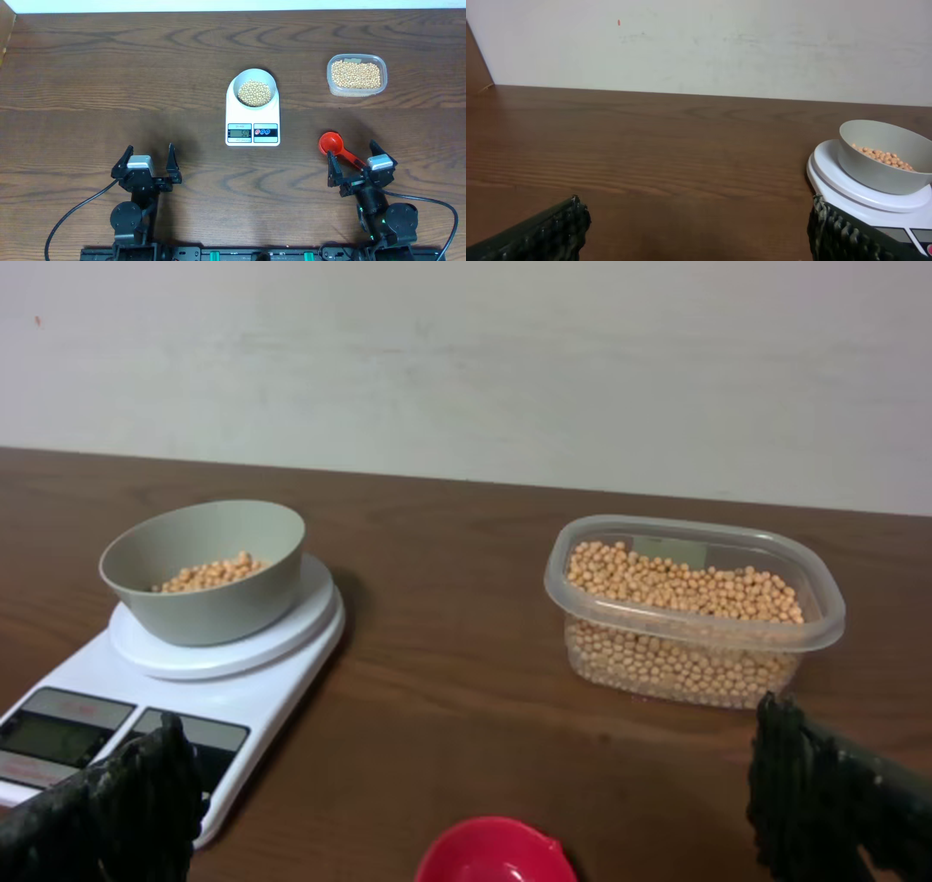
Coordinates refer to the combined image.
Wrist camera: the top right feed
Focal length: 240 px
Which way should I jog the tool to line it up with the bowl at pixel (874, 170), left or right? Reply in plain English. Horizontally, the bowl at pixel (874, 170) is offset from the gripper to the right.
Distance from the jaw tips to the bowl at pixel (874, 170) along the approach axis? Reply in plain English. The remaining forward travel before the fingers are even with the bowl at pixel (874, 170) is 15.7cm.
